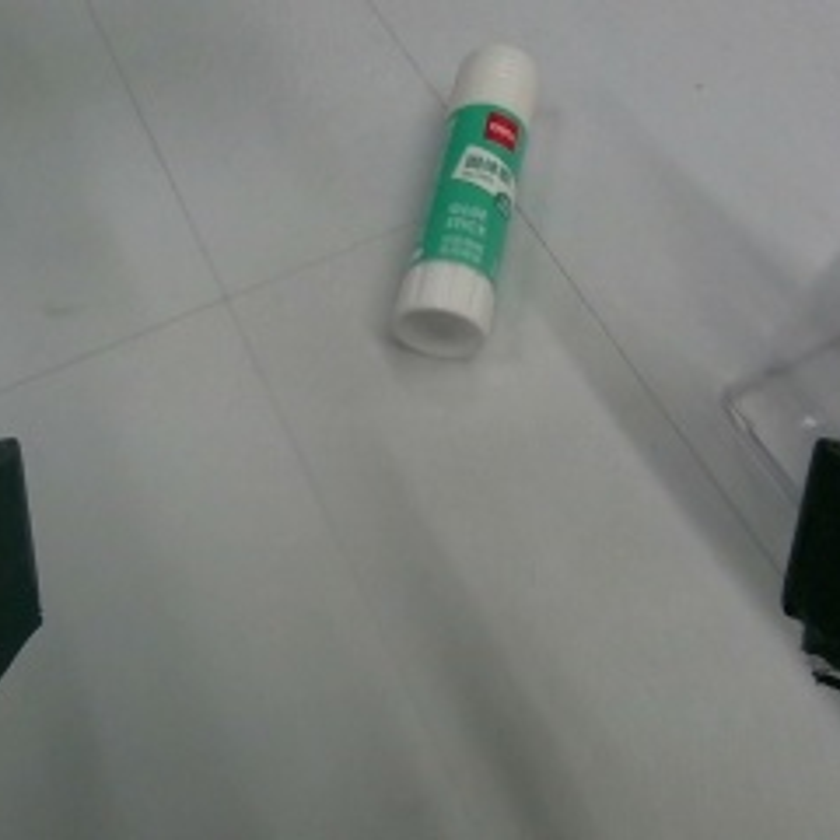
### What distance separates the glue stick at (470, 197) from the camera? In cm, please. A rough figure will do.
Around 20 cm

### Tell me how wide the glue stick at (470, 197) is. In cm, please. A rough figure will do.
Around 2 cm

